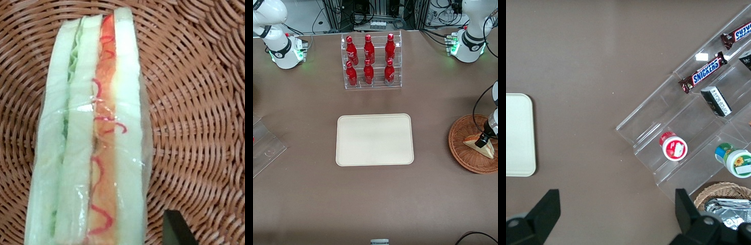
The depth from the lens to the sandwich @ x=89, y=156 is 14.1 cm.
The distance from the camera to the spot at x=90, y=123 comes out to 14.8 cm.
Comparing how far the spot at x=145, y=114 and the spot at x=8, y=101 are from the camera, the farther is the spot at x=8, y=101.
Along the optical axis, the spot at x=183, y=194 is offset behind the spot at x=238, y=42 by 3.7 cm.
